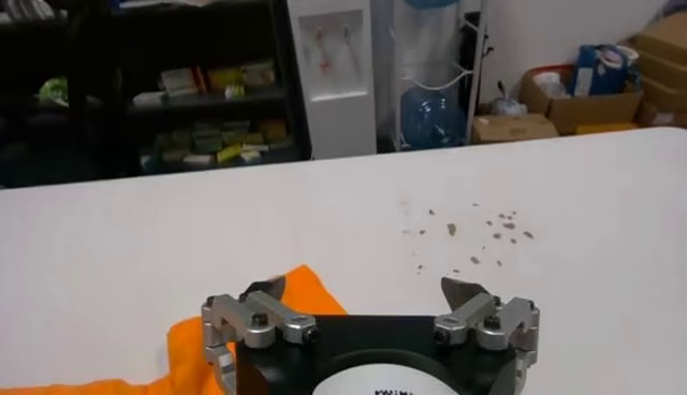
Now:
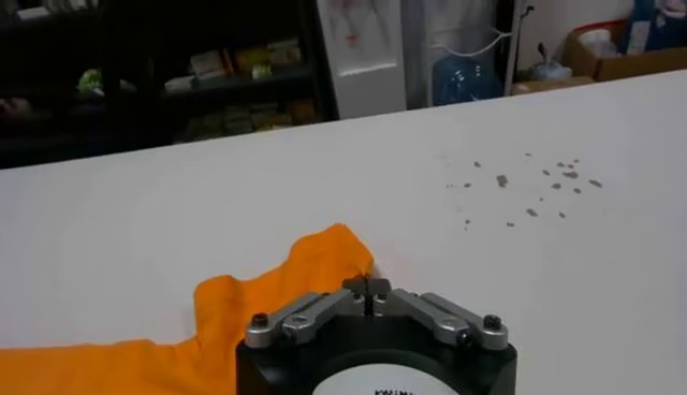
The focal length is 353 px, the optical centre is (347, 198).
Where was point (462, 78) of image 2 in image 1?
[428, 109]
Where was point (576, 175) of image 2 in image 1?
[514, 226]
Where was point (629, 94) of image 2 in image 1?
[562, 152]
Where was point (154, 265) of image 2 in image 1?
[125, 302]
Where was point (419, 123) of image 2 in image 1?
[382, 169]
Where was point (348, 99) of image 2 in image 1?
[319, 125]
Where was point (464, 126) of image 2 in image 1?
[422, 173]
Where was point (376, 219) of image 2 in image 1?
[339, 262]
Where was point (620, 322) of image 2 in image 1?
[539, 362]
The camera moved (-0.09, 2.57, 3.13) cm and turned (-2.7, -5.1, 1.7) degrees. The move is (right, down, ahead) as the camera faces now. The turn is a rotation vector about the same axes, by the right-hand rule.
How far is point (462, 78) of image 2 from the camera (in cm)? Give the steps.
Same point in image 1: (428, 109)
Lens distortion: small
Corrected for the turn = (428, 109) rotated by (2.7, 5.1, -1.7) degrees = (460, 86)
Parallax in y = 86 - 78 = 8 px, too small to triangulate
Depth ≈ 146.6 cm
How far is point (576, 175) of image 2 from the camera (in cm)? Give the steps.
Same point in image 1: (514, 226)
Lens distortion: small
Corrected for the turn = (514, 226) rotated by (2.7, 5.1, -1.7) degrees = (554, 205)
Parallax in y = 205 - 175 = 30 px
Pixels from centre = 205 - 198 = 7 px
Depth = (focal length * move down - pixels from centre * move ahead) / parallax = (353 * 2.57 - 7 * 3.13) / 30 = (907.21 - 21.91) / 30 = 885.3 / 30 = 29.5 cm
